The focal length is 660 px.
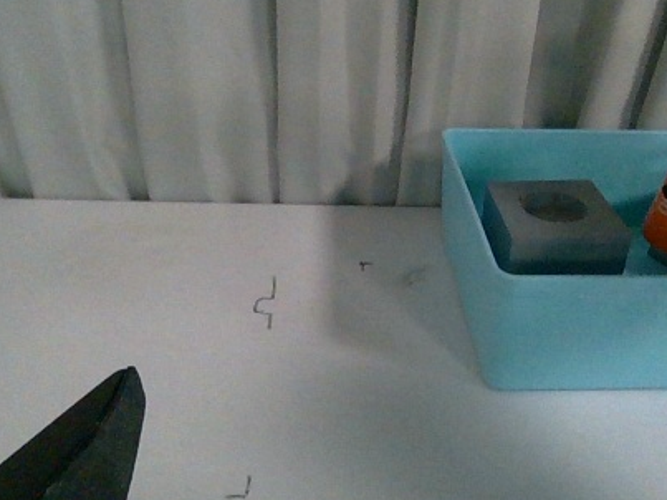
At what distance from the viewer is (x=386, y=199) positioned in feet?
2.213

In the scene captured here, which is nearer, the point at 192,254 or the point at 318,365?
the point at 318,365

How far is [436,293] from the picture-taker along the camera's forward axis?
1.825 feet

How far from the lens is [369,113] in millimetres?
615

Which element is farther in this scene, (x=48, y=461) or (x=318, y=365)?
(x=318, y=365)

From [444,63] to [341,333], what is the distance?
25.2cm

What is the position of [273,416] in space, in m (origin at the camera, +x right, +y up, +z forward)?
(-0.040, -0.111, 0.443)

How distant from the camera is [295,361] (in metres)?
0.488

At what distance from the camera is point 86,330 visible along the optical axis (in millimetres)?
514

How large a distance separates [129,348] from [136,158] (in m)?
0.229

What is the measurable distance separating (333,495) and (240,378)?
0.118 meters

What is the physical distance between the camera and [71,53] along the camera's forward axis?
575 mm

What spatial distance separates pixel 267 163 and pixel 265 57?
4.22 inches

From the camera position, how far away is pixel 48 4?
1.801ft

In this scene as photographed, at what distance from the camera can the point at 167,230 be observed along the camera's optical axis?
0.629 m

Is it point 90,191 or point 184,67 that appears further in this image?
point 90,191

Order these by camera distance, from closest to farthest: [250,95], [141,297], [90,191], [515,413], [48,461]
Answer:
1. [48,461]
2. [515,413]
3. [141,297]
4. [250,95]
5. [90,191]

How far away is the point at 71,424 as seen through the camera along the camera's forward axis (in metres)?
0.084

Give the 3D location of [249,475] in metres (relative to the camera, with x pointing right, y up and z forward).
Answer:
(-0.051, -0.137, 0.403)

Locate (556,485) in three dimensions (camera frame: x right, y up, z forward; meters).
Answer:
(0.135, -0.142, 0.399)

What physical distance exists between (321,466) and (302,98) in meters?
0.332

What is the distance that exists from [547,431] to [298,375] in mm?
173

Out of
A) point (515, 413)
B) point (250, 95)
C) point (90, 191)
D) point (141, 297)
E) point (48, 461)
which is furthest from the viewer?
point (90, 191)
